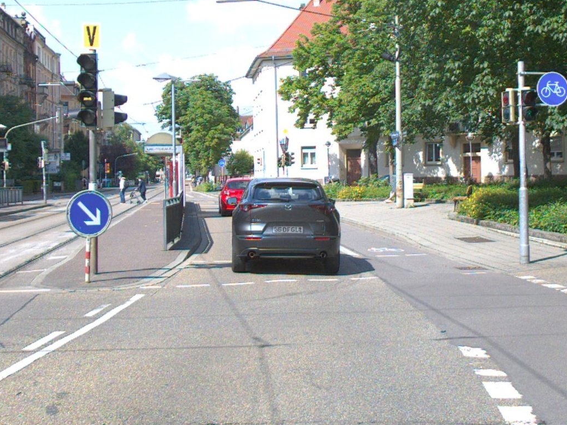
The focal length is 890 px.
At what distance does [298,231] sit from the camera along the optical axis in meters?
14.0

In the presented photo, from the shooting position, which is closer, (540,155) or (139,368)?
(139,368)

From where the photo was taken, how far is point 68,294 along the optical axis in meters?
12.5

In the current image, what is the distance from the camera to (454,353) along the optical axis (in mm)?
7814

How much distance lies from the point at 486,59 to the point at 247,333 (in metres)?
15.2

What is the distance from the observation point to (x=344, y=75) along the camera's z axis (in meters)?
58.0

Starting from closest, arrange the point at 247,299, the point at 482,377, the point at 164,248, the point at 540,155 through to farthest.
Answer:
the point at 482,377 → the point at 247,299 → the point at 164,248 → the point at 540,155

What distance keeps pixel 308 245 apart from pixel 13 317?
5039 mm

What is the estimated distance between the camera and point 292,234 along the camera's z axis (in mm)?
13712

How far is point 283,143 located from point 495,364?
5782 cm

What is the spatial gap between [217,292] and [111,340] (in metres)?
3.53

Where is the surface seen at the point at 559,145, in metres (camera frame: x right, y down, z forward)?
(18.23, -4.20, 58.71)

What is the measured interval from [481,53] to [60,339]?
15211mm

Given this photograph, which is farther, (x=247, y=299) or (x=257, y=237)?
(x=257, y=237)

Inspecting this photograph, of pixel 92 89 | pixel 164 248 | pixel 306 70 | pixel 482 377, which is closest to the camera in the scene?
pixel 482 377

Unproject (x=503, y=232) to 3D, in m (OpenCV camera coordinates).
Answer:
(5.44, 0.47, 22.00)

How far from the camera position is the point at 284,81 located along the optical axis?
6264 cm

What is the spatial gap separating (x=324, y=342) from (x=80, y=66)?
6954mm

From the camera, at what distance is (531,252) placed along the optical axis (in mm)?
17743

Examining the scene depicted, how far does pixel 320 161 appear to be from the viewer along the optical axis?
68.4m

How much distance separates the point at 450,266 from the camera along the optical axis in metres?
16.0

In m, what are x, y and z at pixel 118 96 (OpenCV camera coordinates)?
(-2.54, -1.69, 13.64)

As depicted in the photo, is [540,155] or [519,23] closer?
[519,23]
